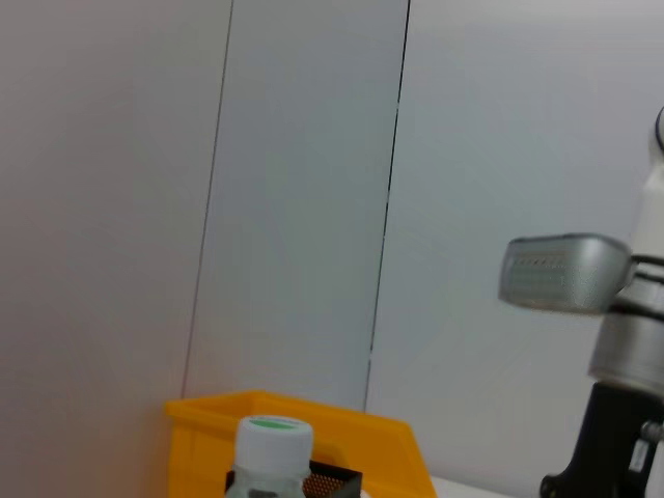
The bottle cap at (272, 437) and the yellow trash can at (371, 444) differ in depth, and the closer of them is the bottle cap.
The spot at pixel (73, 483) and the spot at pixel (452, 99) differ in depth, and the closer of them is the spot at pixel (73, 483).
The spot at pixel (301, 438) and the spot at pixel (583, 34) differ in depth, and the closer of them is the spot at pixel (301, 438).
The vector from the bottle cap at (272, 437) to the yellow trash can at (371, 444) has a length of 15.1 inches.
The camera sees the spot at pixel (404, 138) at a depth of 38.5 inches.
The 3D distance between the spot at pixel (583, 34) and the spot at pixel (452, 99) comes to 7.6 inches.
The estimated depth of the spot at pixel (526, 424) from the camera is 33.6 inches.
